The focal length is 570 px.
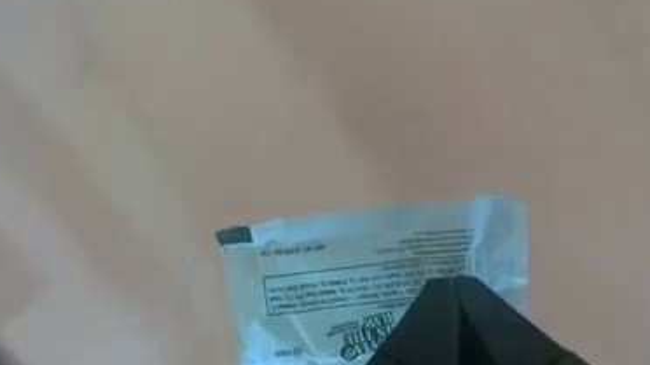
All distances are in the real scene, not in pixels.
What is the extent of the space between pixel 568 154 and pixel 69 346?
0.19 m

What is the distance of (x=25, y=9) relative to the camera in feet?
0.65

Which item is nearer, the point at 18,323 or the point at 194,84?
the point at 194,84

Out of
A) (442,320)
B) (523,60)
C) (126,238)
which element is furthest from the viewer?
(126,238)

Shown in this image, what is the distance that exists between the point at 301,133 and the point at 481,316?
11.4cm

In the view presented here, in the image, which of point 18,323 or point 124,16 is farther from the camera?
point 18,323

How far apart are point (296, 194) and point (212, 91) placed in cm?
4.2

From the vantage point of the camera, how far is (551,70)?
0.17m

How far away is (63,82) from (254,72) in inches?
2.63

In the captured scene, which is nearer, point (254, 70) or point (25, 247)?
point (254, 70)

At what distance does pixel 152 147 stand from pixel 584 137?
5.45 inches

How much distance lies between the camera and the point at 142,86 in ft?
0.62

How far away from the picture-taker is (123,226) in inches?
8.01

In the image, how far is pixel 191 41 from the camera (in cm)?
18.4

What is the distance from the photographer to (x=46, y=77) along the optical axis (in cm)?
20.0

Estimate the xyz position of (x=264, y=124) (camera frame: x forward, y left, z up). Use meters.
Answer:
(0.183, 0.018, 0.018)

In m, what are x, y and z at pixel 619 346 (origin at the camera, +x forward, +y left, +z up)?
(0.180, -0.100, -0.056)

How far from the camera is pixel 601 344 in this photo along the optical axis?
0.593 feet

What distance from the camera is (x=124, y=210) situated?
0.20 metres

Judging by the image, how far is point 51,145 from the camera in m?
0.20

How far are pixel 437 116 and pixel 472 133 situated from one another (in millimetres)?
12

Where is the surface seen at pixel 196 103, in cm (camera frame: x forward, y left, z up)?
(18.7, 4.0, 2.5)

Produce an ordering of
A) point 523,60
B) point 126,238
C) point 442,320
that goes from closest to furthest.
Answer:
point 442,320, point 523,60, point 126,238
